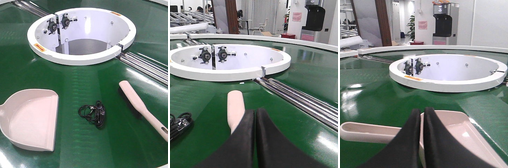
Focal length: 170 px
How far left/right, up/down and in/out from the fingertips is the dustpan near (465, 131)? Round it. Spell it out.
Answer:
Right by eleven centimetres / down by twenty centimetres / forward by twenty-three centimetres
